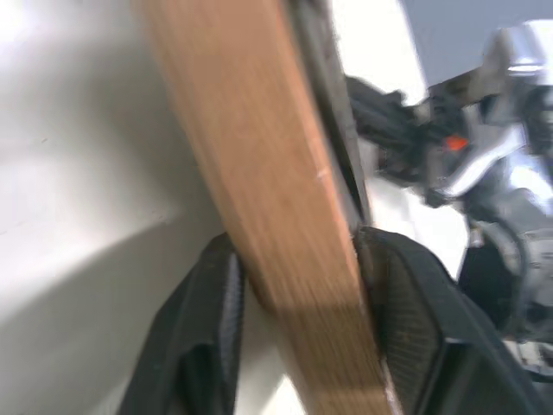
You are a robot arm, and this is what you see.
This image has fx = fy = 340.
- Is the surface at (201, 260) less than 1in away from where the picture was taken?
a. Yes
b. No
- b
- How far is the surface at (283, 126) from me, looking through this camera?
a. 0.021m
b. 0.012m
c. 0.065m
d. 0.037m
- c
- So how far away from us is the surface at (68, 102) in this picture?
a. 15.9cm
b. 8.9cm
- b
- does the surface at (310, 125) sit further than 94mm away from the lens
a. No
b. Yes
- a
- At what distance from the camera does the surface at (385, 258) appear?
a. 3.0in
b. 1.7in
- a
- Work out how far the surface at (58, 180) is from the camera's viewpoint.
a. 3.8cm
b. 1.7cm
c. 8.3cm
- c
